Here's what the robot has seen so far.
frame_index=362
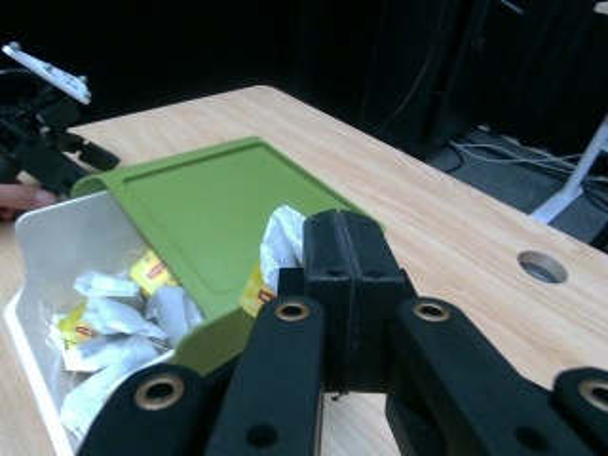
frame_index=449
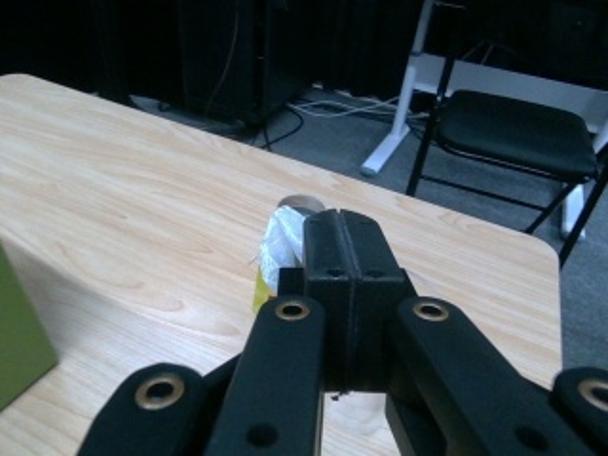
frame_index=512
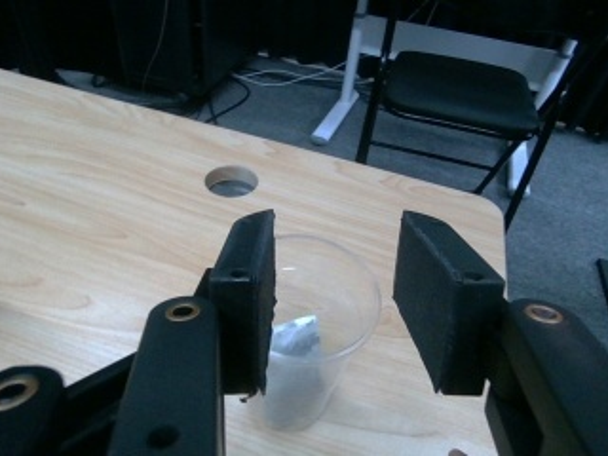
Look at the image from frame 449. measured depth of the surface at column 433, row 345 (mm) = 64
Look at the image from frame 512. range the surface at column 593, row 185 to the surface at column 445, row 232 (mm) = 1911
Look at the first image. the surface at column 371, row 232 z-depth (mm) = 109
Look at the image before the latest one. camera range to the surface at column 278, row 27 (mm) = 1558
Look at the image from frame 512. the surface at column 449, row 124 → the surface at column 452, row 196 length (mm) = 641
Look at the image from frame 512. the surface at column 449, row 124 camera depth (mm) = 979
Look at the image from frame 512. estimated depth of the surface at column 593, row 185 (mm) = 1638
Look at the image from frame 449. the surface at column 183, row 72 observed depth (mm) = 1464
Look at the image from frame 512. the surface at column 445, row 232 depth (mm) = 91
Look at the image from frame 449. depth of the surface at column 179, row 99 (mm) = 1554
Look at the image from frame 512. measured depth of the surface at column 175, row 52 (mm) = 1460
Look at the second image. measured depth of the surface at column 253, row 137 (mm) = 1772
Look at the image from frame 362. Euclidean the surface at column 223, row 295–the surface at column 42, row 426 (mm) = 173
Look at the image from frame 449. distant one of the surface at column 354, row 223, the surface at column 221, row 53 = surface at column 221, row 53
